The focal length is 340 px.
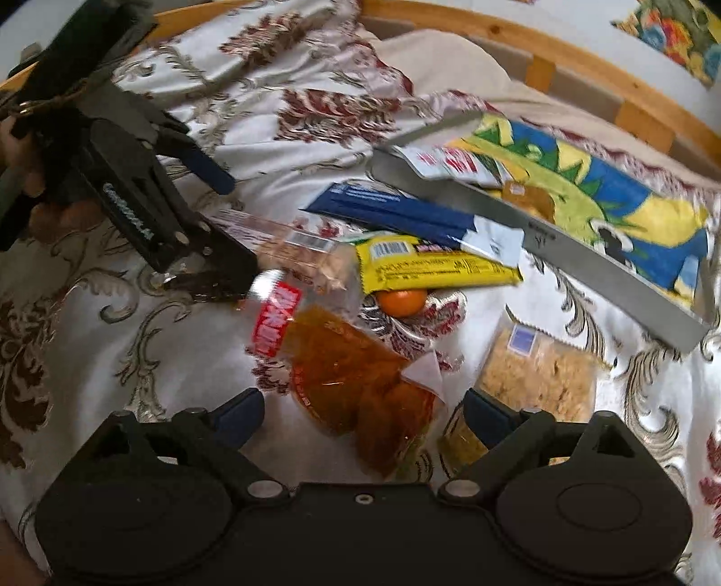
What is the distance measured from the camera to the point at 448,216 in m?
0.234

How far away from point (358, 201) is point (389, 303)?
94 mm

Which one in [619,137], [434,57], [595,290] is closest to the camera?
[595,290]

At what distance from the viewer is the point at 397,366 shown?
0.543 ft

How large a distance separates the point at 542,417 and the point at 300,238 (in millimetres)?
184

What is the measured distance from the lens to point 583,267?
216 millimetres

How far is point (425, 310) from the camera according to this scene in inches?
8.75

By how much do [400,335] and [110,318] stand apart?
0.656 ft

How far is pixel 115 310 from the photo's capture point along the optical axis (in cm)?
18.8

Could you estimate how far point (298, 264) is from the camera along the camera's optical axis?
207 millimetres

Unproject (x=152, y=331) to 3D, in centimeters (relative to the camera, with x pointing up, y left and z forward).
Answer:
(-1.3, 13.8, 18.9)

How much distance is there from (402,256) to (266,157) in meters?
0.201

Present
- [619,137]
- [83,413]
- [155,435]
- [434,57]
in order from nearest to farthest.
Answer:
[155,435], [83,413], [619,137], [434,57]

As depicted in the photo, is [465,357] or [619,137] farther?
[619,137]

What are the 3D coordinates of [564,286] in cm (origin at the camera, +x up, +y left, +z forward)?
(1.8, -14.8, 21.8)

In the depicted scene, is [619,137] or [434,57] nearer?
[619,137]

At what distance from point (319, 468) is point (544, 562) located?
125 mm

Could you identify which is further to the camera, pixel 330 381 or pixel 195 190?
pixel 195 190

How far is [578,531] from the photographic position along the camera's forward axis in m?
0.038

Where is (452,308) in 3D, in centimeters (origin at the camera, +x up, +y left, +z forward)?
(0.2, -5.9, 22.2)

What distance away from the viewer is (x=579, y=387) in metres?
0.165

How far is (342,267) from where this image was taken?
21.2 cm

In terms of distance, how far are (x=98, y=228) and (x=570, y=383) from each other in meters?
0.390
